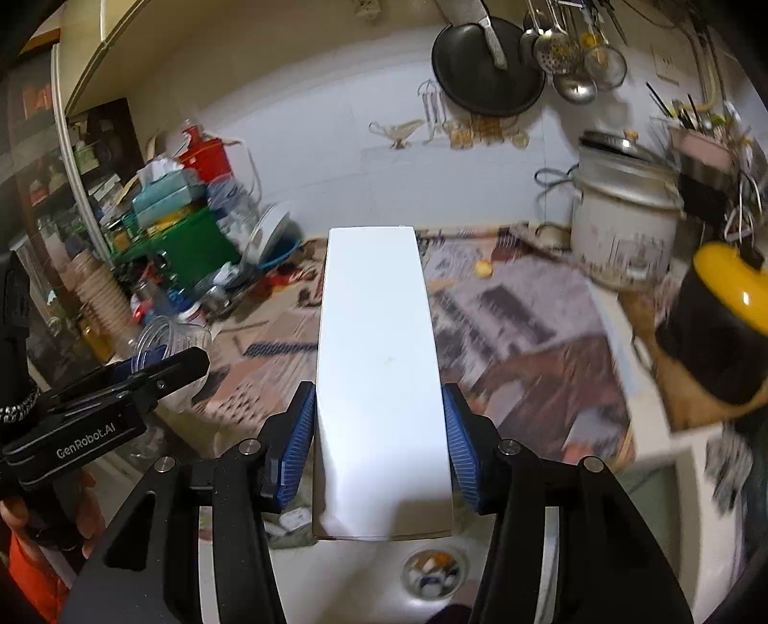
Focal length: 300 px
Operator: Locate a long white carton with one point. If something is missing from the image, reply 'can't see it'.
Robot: (379, 365)
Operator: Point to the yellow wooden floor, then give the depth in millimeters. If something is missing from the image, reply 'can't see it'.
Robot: can't see it
